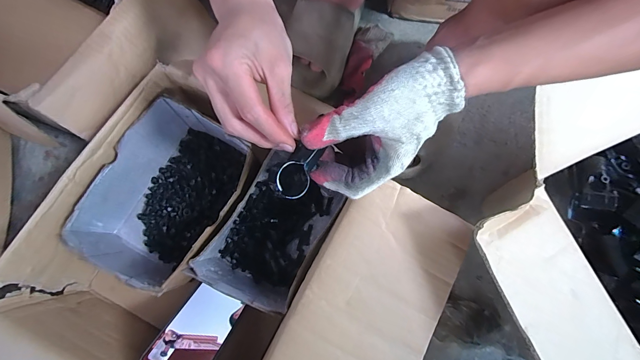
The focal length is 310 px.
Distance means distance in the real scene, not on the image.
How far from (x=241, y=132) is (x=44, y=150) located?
449 mm

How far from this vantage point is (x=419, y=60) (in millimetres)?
247

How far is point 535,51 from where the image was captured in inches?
8.60

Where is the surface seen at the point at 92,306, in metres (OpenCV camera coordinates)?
(-0.299, 0.166, 0.404)

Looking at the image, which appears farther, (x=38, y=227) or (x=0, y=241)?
(x=0, y=241)

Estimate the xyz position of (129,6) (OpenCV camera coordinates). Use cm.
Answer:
(-25.2, -22.8, 40.6)

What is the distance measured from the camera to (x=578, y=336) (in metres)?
0.27

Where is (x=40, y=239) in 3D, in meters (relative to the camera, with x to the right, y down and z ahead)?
(-0.320, 0.068, 0.352)

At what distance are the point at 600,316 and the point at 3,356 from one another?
588 millimetres

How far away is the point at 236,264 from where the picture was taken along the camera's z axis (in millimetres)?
432

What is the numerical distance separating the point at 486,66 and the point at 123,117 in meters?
0.39

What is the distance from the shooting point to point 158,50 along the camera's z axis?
1.452 feet

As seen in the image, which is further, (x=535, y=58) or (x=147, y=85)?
(x=147, y=85)

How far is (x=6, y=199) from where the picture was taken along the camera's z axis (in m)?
0.48

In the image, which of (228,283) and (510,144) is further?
(510,144)

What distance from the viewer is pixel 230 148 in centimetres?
45.7

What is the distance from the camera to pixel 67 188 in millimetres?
355

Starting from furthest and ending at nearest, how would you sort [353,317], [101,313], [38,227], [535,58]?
1. [101,313]
2. [38,227]
3. [353,317]
4. [535,58]

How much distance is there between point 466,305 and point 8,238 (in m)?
0.68

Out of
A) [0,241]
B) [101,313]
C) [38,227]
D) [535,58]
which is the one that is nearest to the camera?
[535,58]

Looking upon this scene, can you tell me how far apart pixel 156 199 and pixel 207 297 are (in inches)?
6.45

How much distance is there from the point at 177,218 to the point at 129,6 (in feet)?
0.95

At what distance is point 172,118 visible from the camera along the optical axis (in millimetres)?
433
